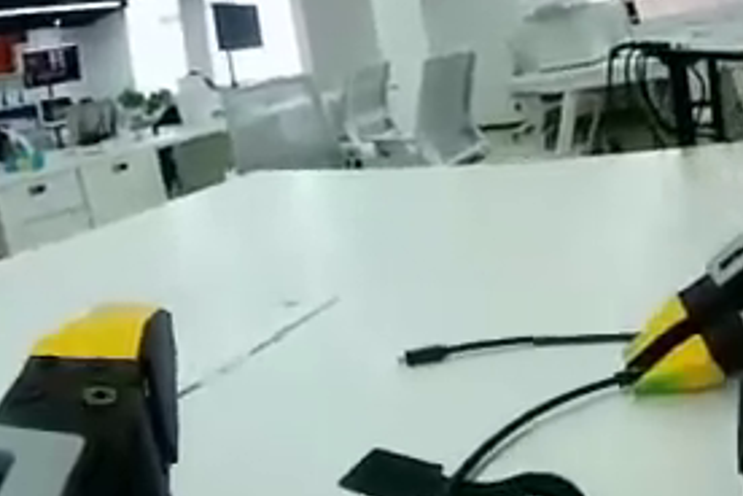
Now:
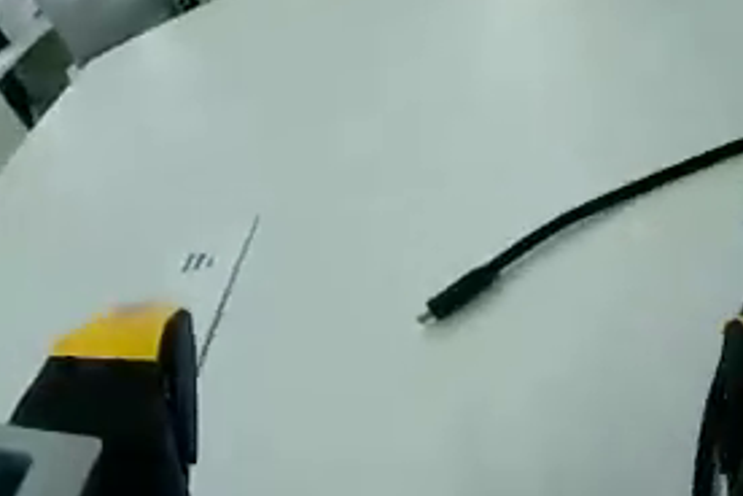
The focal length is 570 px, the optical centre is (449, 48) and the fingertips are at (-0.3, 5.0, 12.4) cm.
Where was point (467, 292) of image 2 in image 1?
[429, 356]
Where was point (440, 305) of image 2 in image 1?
[411, 358]
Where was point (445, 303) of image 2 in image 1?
[415, 357]
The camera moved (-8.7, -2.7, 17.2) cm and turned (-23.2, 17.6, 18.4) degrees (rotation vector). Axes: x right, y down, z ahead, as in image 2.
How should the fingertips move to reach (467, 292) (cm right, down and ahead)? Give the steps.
Match in image 1: (429, 356)
Lens distortion: too large to triangulate
Depth by eye ≈ 20.9 cm
Right of the camera ≈ 0.7 cm
Down from the camera ≈ 9.5 cm
Offset = (right, down, depth) − fingertips = (0.7, 9.5, 20.9) − (-0.3, 5.0, 12.4) = (1.0, 4.5, 8.5) cm
If I closed now, would that point be between the fingertips? no
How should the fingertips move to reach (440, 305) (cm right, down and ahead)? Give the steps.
Match in image 1: (411, 358)
Lens distortion: too large to triangulate
Depth by eye ≈ 20.6 cm
Right of the camera ≈ -0.4 cm
Down from the camera ≈ 10.0 cm
Offset = (right, down, depth) − fingertips = (-0.4, 10.0, 20.6) − (-0.3, 5.0, 12.4) = (-0.1, 5.0, 8.2) cm
If I closed now, would that point be between the fingertips? no
